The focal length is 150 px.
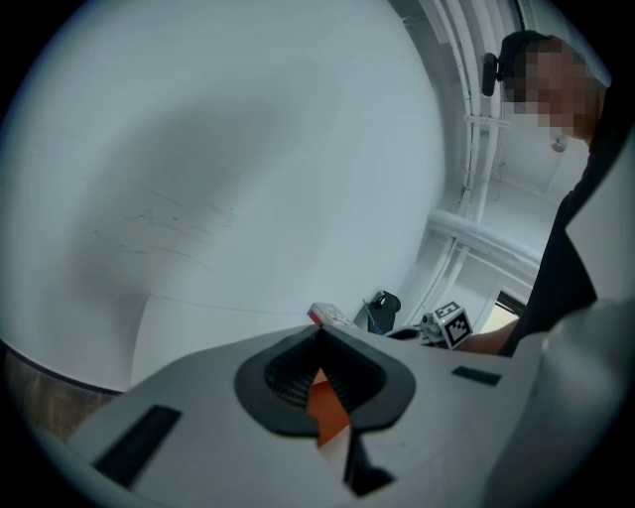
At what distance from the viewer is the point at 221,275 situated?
39.6 cm

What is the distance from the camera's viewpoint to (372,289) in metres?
1.162

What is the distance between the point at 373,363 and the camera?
0.061 m

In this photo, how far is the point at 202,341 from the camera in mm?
427

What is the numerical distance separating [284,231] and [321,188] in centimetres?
19.6

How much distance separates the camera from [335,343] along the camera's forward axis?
0.289 ft

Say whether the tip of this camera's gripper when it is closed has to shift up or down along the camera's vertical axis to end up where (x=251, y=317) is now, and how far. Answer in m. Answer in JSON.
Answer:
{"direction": "down", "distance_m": 0.195}

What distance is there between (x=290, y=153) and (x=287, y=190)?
0.356ft

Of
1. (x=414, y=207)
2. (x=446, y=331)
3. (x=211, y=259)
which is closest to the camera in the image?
(x=446, y=331)

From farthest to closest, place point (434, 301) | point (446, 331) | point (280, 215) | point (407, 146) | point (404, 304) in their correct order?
point (404, 304), point (434, 301), point (407, 146), point (280, 215), point (446, 331)

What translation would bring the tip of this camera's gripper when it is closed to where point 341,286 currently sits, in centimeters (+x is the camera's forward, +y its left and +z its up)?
(72.0, -12.5, -13.6)

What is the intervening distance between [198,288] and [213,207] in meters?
0.238

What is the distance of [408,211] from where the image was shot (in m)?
1.008

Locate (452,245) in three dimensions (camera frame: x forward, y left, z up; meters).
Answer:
(1.395, -1.563, 0.085)

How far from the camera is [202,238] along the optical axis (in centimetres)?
32.8

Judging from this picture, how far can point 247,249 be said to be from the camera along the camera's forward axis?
0.418m

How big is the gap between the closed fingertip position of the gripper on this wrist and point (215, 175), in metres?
0.387

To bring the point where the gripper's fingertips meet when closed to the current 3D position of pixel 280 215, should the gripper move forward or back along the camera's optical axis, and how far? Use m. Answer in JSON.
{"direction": "forward", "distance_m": 0.329}

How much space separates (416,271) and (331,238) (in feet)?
5.499

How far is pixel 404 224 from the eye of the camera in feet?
3.434

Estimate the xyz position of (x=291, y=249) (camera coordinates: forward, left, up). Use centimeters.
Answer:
(51.6, 9.4, 1.2)

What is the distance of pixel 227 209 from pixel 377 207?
67.9 cm

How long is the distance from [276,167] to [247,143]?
0.097m

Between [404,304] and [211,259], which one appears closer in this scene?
[211,259]

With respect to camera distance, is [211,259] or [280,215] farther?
[280,215]

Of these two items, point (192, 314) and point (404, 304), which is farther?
point (404, 304)

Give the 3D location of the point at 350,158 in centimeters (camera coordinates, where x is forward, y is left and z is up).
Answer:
(50.3, -12.2, 35.7)
